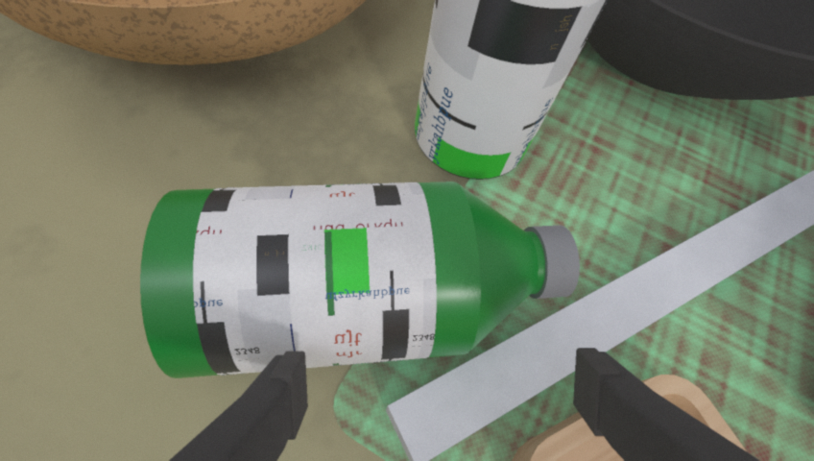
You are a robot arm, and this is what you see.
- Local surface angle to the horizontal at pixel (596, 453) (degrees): 0
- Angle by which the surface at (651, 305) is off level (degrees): 0
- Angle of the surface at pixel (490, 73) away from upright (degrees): 0
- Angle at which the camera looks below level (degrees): 61
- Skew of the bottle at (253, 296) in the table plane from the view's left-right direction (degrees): 6
